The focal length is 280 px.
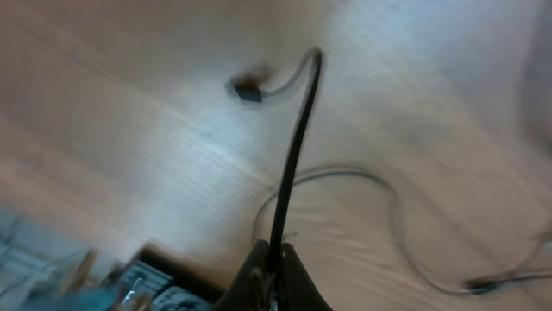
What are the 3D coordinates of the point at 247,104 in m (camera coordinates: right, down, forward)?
(-0.024, -0.043, 0.232)

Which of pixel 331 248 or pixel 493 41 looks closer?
pixel 493 41

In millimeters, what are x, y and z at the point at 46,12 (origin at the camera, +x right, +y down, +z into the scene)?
(-170, -106, 205)

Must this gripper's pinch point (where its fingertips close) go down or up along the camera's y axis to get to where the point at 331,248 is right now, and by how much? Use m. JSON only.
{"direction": "down", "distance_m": 0.073}

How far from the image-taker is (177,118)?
0.806ft

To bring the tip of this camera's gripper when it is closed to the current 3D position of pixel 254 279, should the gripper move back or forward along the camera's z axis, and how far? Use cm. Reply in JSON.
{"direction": "back", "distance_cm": 2.9}

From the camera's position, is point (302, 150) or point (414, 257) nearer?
point (302, 150)

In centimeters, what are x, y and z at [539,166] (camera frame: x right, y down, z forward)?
(22.8, 0.9, 24.0)

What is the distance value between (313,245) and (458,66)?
0.747 ft

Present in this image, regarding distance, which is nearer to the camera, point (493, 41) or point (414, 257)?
point (493, 41)

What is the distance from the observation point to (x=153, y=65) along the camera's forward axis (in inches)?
8.66

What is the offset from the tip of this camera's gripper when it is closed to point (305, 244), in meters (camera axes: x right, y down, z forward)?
(0.035, 0.069, 0.230)

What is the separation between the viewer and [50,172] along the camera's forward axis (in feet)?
0.974

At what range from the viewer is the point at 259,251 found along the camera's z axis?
0.082 m

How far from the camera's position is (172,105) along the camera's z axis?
0.784 feet

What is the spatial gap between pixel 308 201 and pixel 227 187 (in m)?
0.084

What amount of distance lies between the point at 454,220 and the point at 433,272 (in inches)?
3.54

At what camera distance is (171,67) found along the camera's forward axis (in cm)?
22.0

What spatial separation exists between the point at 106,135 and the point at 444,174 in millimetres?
315

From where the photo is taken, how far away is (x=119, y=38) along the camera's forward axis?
211 millimetres

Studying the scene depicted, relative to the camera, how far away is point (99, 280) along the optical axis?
0.410 m

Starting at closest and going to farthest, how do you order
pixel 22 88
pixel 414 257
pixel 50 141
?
1. pixel 22 88
2. pixel 50 141
3. pixel 414 257

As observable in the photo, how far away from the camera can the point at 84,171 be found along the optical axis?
0.292 meters

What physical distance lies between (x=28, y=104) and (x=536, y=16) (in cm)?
40.2

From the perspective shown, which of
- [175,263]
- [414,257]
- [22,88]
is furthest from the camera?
[175,263]

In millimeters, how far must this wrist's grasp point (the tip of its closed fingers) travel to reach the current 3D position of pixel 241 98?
159

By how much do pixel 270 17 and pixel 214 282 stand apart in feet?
1.128
